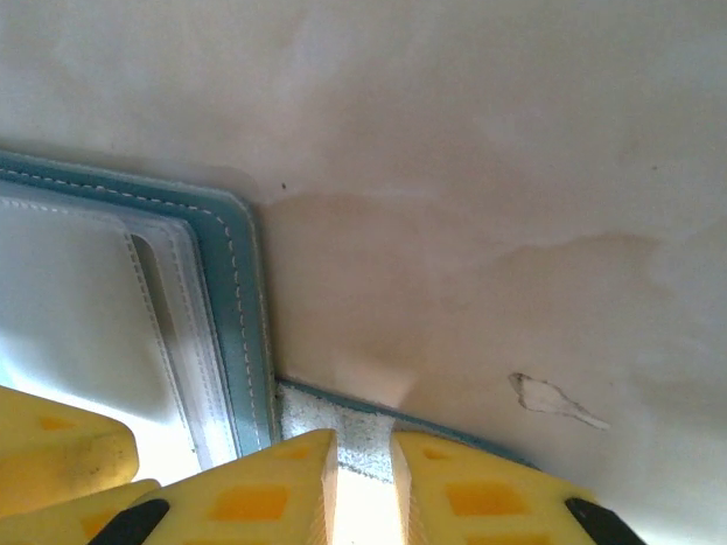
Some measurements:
Prompt: which one is more distant pixel column 302, row 390 or pixel column 365, row 229
Response: Pixel column 302, row 390

Prompt: Tell me how far into the scene pixel column 74, row 168 sits, measured from the camera. A rough figure will do.
Response: Approximately 8 cm

Prompt: Find the distance between pixel column 91, row 173 and the camera. A rough figure will do.
Response: Approximately 8 cm

Prompt: Guess how far pixel column 116, row 149 is from the lens. A rough figure will do.
Response: Approximately 8 cm

